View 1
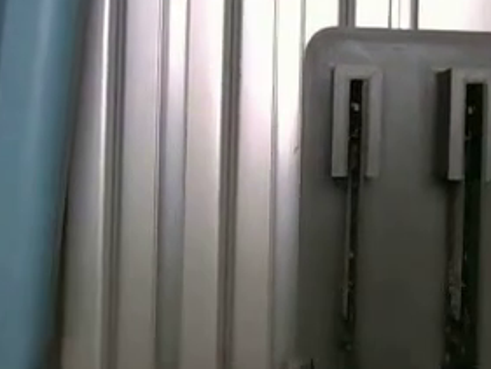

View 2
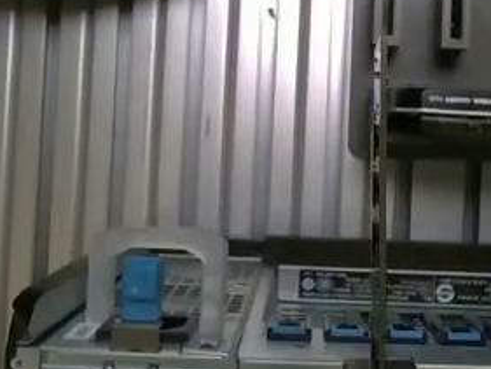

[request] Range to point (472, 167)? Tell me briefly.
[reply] Point (472, 167) appears at a camera distance of 15.0 inches.
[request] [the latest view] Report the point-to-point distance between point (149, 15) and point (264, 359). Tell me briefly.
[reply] The Euclidean distance from point (149, 15) to point (264, 359) measures 9.1 inches.
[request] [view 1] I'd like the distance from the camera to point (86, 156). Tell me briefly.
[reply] Looking through the camera, point (86, 156) is about 9.8 inches away.
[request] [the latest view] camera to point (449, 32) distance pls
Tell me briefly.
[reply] The distance between the lens and point (449, 32) is 13.7 inches.
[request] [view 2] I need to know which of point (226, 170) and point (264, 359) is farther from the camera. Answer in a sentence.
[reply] In terms of distance to the camera, between point (226, 170) and point (264, 359) the larger belongs to point (226, 170).
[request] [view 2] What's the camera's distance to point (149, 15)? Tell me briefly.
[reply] Looking through the camera, point (149, 15) is about 15.3 inches away.
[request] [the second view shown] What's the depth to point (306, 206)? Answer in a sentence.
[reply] Relative to the camera, point (306, 206) sits at a depth of 15.4 inches.
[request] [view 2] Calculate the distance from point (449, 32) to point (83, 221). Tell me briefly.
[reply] Straight-line distance, point (449, 32) to point (83, 221): 8.9 inches.
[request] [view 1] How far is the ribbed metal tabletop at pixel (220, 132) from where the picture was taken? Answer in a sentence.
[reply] The z-distance from the camera to the ribbed metal tabletop at pixel (220, 132) is 9.6 inches.
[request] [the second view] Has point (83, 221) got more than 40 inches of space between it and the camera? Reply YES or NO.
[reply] NO.
